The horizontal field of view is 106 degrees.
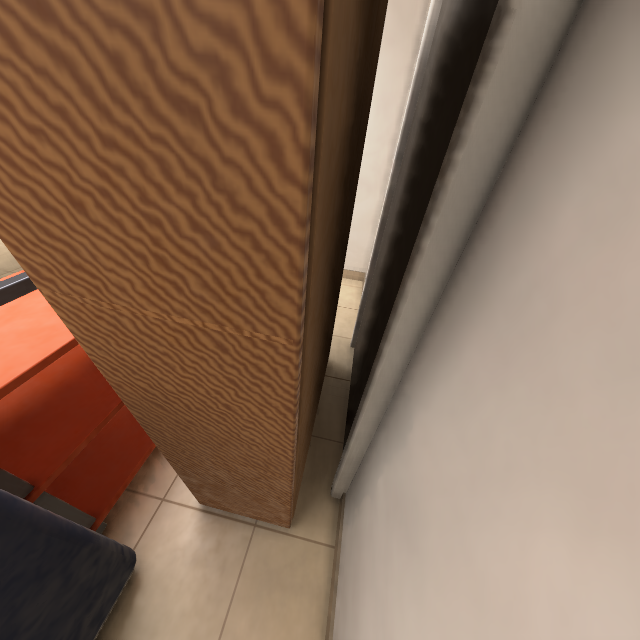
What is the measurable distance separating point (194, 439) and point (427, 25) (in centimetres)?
131.8

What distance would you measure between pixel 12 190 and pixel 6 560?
578 millimetres

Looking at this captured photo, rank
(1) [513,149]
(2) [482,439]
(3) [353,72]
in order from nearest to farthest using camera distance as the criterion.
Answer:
(2) [482,439], (1) [513,149], (3) [353,72]

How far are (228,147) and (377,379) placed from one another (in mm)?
429

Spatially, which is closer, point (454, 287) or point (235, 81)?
point (235, 81)

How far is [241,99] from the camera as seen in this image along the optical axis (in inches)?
6.07

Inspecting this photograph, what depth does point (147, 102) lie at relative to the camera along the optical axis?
165 mm

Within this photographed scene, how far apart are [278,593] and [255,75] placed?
1.163m

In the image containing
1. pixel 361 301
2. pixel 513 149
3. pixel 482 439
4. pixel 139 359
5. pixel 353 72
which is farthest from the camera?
pixel 361 301

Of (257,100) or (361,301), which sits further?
(361,301)

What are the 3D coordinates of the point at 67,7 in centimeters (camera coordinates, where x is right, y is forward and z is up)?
(-15.0, 14.3, 18.6)

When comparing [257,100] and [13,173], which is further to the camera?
[13,173]

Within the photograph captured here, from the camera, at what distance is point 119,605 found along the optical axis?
27.52 inches

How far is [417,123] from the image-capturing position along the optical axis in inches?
28.82

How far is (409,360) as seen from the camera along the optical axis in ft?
1.414

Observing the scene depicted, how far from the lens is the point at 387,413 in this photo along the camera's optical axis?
51.4cm

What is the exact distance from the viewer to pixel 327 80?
6.25 inches

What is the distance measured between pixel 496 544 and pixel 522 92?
362 millimetres

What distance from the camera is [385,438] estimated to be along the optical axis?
492 mm

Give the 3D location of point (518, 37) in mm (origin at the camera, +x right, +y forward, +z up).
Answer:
(161, 195, 229)

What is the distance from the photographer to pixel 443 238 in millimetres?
298

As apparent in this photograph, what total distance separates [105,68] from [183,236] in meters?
0.110

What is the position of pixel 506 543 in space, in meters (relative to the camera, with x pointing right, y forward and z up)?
(0.121, 0.156, -0.145)
